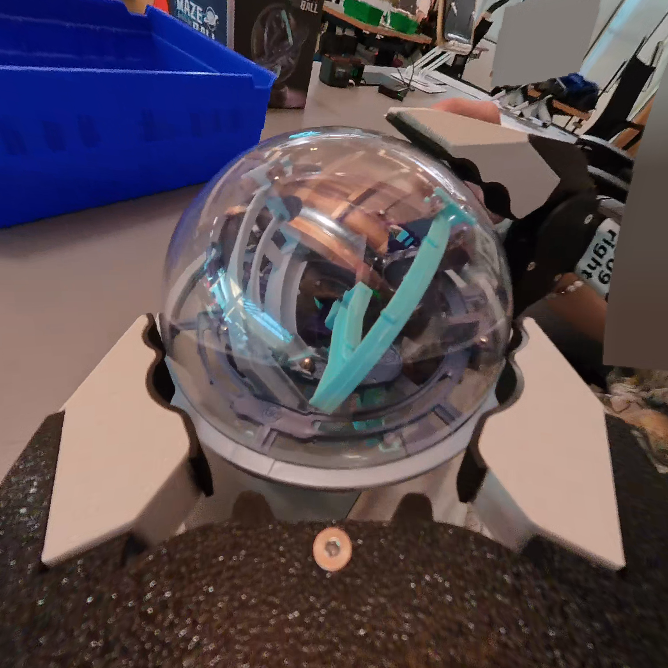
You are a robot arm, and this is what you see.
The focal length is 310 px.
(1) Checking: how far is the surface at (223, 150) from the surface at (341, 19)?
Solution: Around 360.0cm
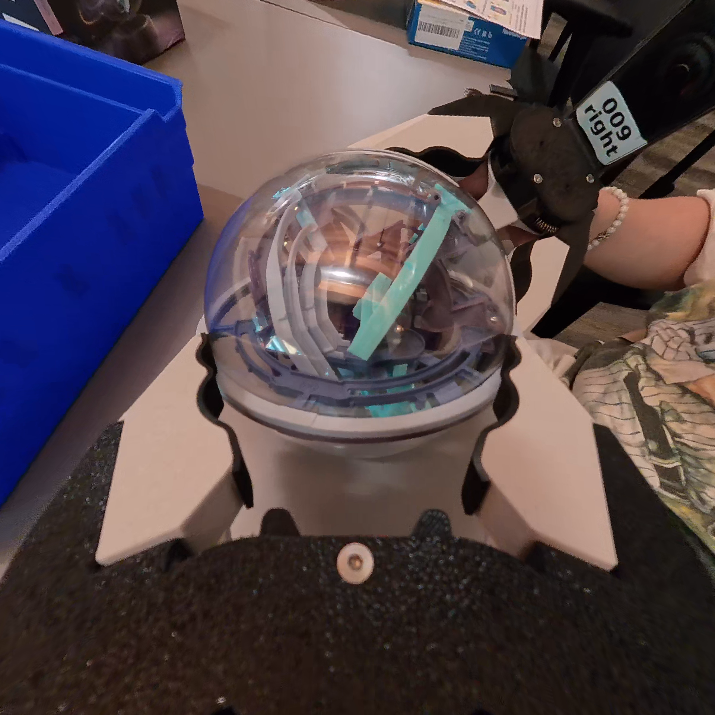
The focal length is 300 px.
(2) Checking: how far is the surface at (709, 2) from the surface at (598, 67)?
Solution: Around 101.0cm
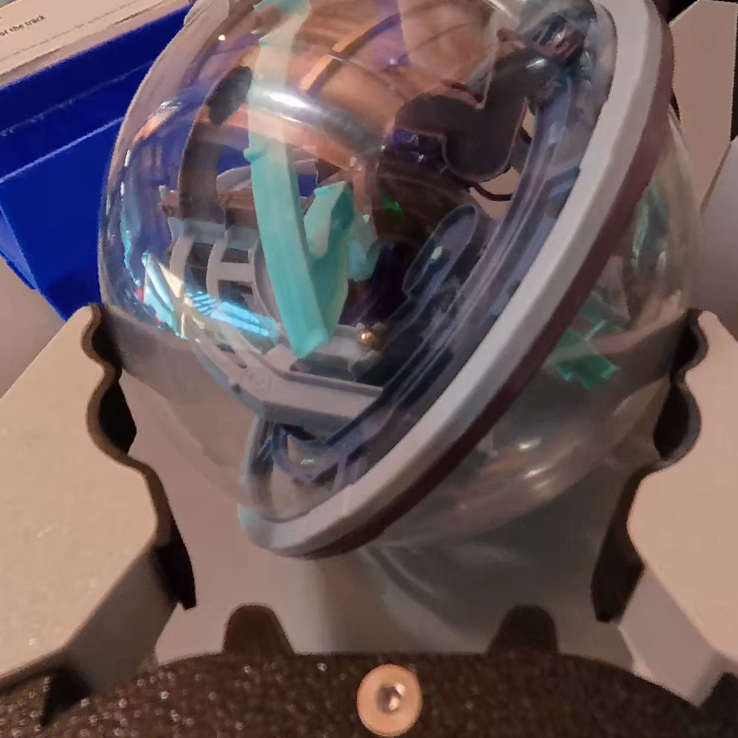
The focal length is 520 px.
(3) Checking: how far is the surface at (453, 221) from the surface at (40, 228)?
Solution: Around 23.9cm
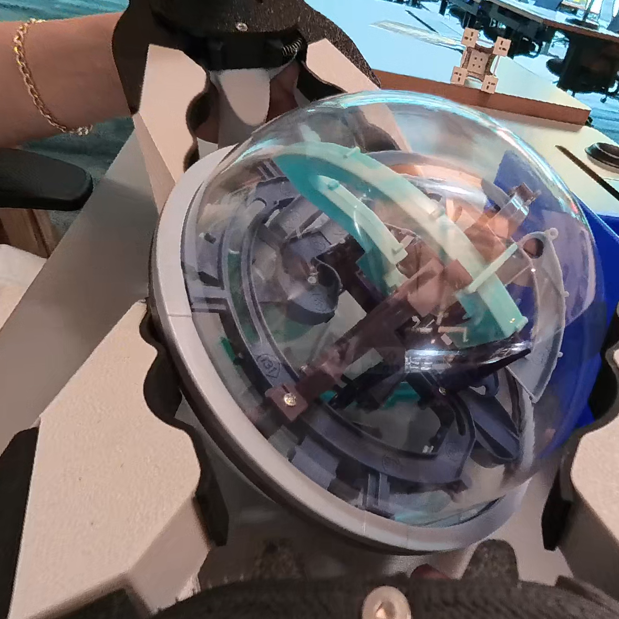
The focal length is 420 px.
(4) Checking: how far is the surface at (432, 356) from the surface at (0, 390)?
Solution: Around 21.0cm
